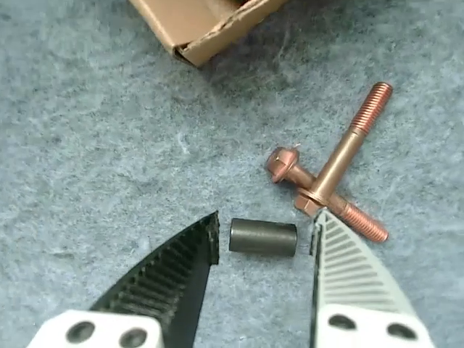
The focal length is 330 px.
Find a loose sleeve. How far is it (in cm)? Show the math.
Location: (263, 237)
Edge pixels: (229, 234), (296, 241)
Span in the image = sqrt((296 - 229)^2 + (241 - 234)^2) = 67 px
Physical span: about 3.4 cm
Depth = focal length * physical span / span in the image = 330 * 3.4 / 67 = 16.7 cm
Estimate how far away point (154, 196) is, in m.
0.181
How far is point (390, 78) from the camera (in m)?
0.164
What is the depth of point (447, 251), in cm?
18.0
